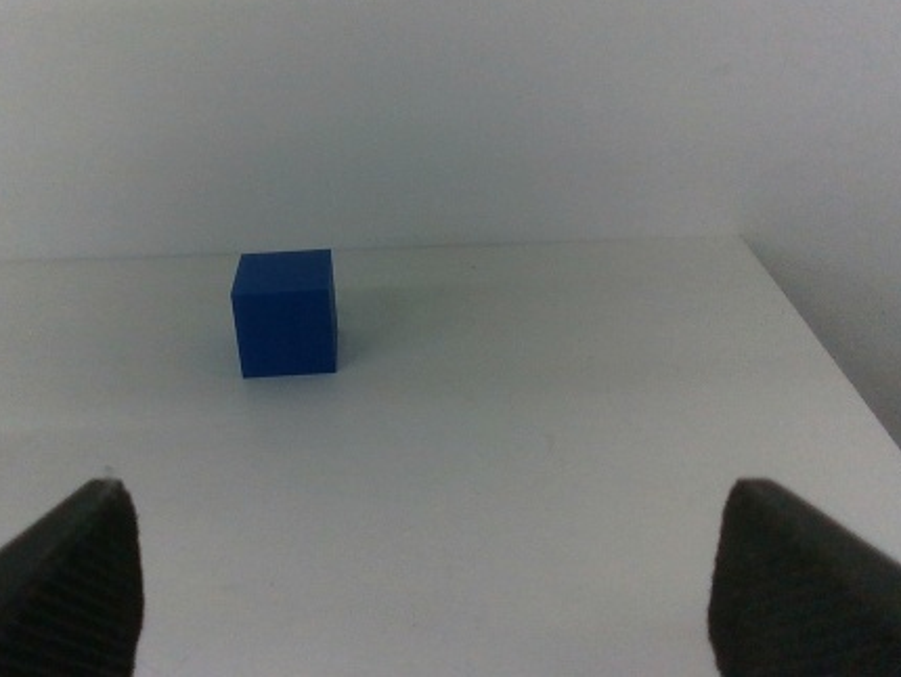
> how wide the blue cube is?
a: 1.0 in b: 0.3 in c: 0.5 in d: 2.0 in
d
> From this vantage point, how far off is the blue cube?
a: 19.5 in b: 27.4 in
a
